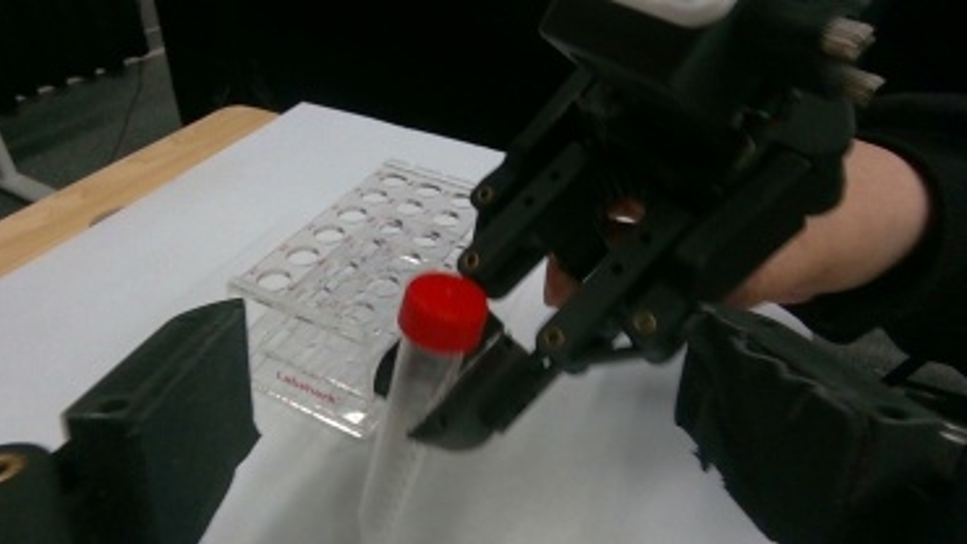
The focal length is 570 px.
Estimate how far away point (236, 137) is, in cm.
59.2
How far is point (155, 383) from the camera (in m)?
0.075
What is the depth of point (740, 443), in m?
0.079
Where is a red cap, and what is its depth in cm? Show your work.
Pixel: (442, 317)
Endpoints: (403, 300), (483, 324)
Apparent span = sqrt((483 - 403)^2 + (324 - 300)^2) = 84 px
Real span ≈ 2.0 cm
Distance = focal length * real span / apparent span = 570 * 2.0 / 84 = 13.6 cm
